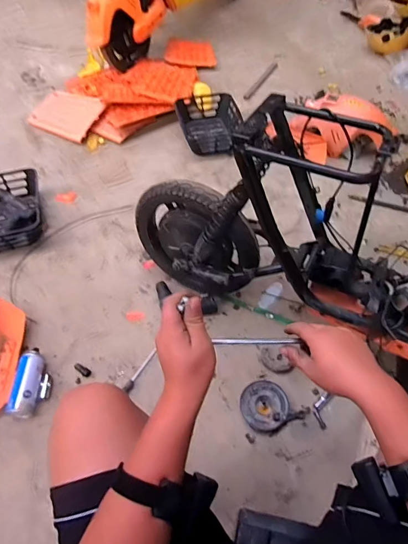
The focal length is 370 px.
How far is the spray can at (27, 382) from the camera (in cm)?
100.6
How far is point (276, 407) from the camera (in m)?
0.980
